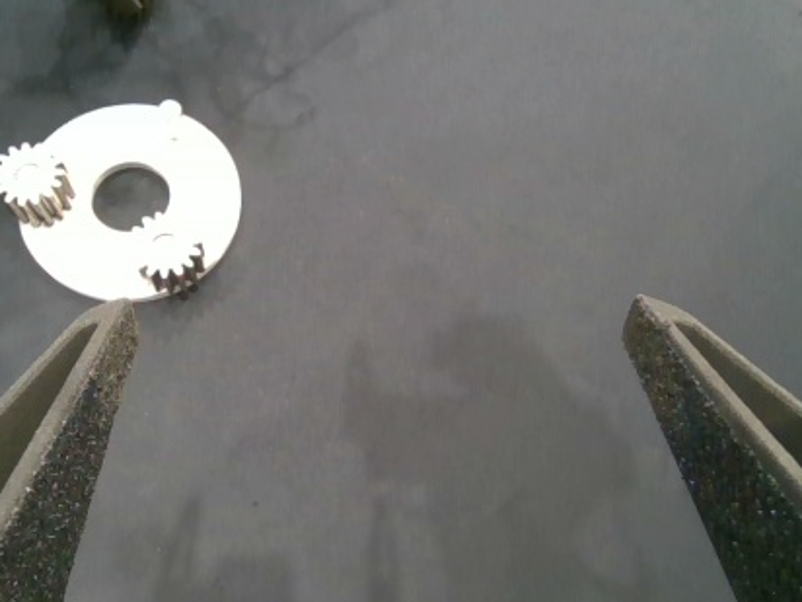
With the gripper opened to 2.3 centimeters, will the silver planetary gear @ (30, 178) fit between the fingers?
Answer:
nope
